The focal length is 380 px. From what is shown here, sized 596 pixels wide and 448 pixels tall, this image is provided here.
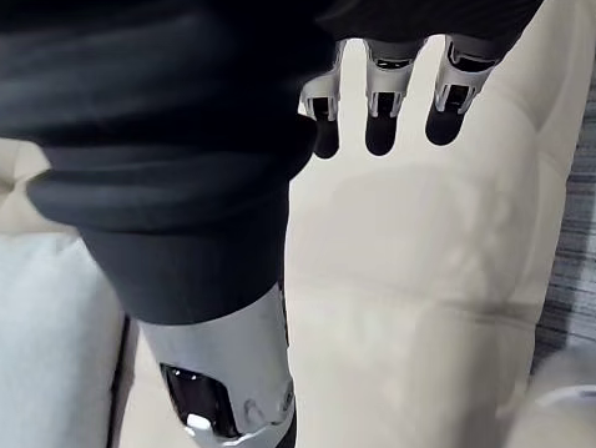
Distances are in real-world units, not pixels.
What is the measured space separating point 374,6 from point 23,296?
52.6 cm

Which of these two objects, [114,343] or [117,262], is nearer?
[117,262]

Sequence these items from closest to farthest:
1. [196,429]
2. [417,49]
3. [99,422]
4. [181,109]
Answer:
[181,109] < [196,429] < [417,49] < [99,422]

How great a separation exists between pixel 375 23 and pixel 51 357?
0.495 meters

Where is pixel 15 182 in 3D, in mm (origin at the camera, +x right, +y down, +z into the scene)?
(-410, -60, 580)

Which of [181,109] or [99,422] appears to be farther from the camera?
[99,422]

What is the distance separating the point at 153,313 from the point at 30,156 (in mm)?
654

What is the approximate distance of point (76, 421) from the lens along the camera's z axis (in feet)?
1.368

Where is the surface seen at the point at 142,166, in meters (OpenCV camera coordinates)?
(-0.021, -0.008, 0.054)

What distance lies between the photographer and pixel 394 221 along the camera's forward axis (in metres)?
0.281

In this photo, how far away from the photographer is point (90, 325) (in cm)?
43.1

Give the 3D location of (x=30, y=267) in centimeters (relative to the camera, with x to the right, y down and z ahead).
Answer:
(-32.0, 5.2, 47.7)

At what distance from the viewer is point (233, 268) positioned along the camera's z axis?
0.061 m

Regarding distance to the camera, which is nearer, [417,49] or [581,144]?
[417,49]

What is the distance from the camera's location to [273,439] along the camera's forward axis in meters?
0.075

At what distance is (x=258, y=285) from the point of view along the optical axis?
65 mm

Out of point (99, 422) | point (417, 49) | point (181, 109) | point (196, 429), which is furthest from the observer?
point (99, 422)

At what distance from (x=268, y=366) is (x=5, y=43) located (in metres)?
0.061

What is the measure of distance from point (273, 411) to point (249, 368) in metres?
0.013

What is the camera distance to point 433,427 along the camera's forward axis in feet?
0.829

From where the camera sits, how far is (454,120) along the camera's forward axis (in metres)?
0.158

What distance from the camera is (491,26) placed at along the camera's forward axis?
8.0cm

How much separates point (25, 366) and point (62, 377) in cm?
4.7
